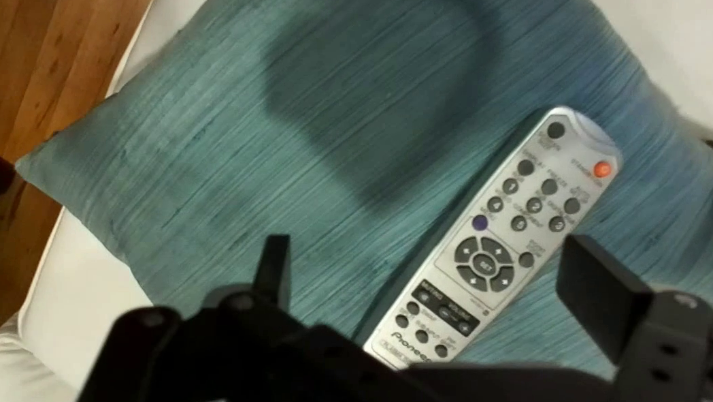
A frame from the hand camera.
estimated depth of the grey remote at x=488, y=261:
0.230 meters
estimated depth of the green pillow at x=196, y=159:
0.255 meters
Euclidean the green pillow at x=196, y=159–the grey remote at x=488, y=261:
0.153 meters
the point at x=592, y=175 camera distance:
0.235 meters
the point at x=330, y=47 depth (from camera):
0.239 meters
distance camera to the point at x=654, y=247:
0.253 meters
